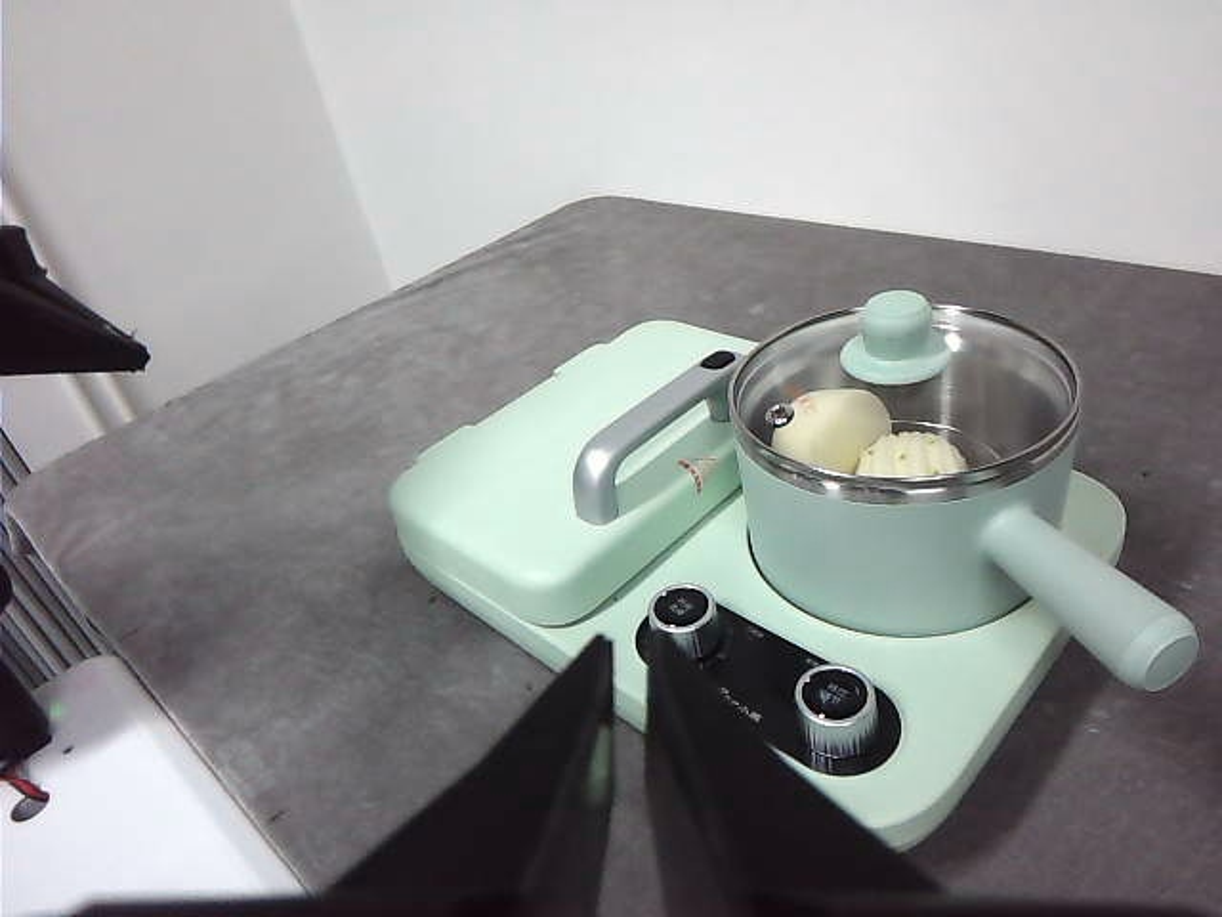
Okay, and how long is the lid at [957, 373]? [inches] I'd put the lid at [957, 373] at 6.0 in.
